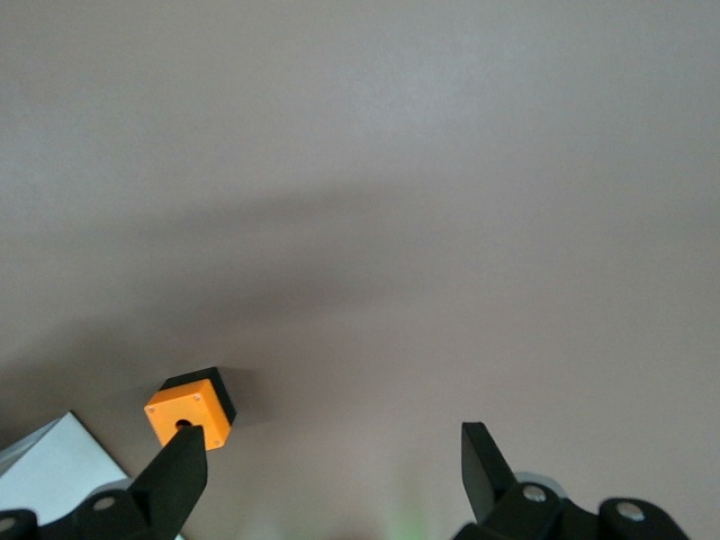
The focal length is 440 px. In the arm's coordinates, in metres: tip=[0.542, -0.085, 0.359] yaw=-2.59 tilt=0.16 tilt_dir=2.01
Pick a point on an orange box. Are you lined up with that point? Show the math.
Orange box: at (192, 406)
Spot straight below the gripper: (356, 238)
Error right in the image: about -0.191 m
Error up in the image: about -0.186 m
Image right, in the arm's axes = (cos(yaw), sin(yaw)) = (cos(-2.59), sin(-2.59)) = (-0.852, -0.524)
Image up, in the arm's axes = (-sin(yaw), cos(yaw)) = (0.524, -0.852)
Move = error right * image right + error up * image up = -0.191 * (-0.852, -0.524) + (-0.186) * (0.524, -0.852) = (0.065, 0.259) m
Target = tip + move = (0.542, -0.085) + (0.065, 0.259) = (0.607, 0.174) m
Distance to move = sqrt(0.065^2 + 0.259^2) = 0.267 m
Lined up (within 0.02 m)? 0.267 >= 0.02, so no
